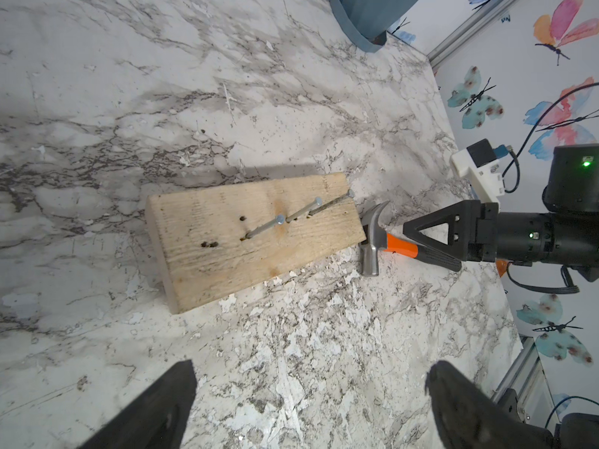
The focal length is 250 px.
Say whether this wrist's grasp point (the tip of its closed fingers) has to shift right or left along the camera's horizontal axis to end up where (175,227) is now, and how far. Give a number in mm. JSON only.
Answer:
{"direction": "left", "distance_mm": 91}

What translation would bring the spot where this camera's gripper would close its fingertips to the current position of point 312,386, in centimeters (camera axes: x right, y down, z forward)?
(1.0, 10.1, 15.6)

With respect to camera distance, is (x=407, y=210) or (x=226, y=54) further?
(x=407, y=210)

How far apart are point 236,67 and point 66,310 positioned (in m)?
0.269

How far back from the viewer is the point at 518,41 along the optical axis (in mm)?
560

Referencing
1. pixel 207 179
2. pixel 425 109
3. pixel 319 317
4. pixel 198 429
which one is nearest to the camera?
pixel 198 429

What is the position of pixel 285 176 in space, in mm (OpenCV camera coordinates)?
(-16, -52, 297)

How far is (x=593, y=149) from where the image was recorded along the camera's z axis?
0.221 m

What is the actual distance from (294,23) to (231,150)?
243mm

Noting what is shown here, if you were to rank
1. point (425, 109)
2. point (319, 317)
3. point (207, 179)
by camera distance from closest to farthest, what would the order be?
point (207, 179) < point (319, 317) < point (425, 109)

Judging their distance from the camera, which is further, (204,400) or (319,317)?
(319,317)

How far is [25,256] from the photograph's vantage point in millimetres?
166

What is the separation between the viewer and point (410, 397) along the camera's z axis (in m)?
0.319

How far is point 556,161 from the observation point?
9.73 inches

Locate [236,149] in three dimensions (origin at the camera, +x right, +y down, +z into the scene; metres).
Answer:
(-0.066, -0.073, 0.269)

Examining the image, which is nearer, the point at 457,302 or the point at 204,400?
the point at 204,400

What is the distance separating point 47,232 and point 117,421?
0.168m

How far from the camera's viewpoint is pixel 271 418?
222 millimetres

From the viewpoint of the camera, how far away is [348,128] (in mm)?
388

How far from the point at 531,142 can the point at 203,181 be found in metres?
0.710

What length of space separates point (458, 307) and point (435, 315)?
0.081m

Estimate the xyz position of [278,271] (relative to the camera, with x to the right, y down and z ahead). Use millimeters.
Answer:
(-18, 38, 217)

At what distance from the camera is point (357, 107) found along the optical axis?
1.362 ft

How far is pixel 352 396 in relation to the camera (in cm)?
27.3

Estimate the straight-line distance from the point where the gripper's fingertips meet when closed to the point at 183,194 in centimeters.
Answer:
15.0

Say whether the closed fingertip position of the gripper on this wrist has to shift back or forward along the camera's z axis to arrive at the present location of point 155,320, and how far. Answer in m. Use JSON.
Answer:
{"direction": "forward", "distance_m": 0.100}

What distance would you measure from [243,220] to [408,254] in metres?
0.249
